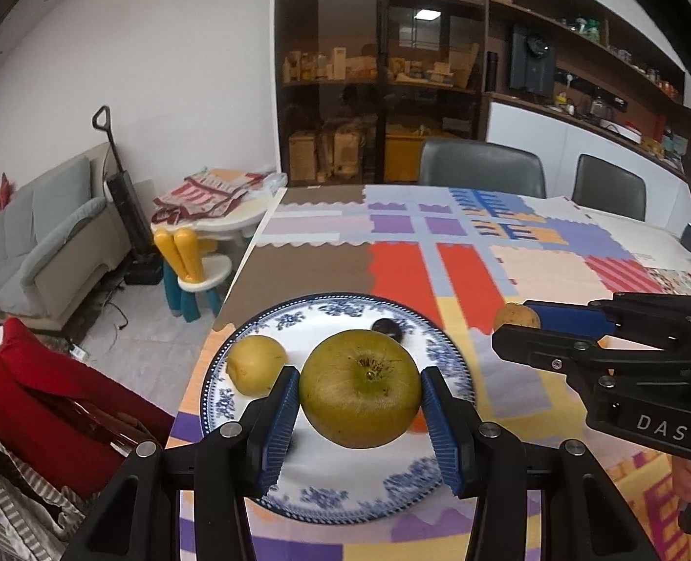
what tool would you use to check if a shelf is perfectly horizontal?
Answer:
a spirit level
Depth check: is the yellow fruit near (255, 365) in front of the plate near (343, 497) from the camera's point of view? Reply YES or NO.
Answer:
NO
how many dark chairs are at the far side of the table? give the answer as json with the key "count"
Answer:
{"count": 2}
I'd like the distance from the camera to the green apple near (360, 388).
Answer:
101 mm
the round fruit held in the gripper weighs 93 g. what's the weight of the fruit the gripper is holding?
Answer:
93 g
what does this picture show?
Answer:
a black gripper with blue pads holding a round green fruit above a patterned plate on a colorful table, with a second gripper to the right.
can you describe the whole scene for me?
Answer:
a gripper with blue-lined jaws is holding a round greenish fruit over a blue and white plate on a table with a colorful patchwork-style cloth. another black gripper reaches in from the right, holding something small and brownish. behind the table there are dark chairs, a glass-fronted cabinet and shelves, with a grey sofa off to the left.
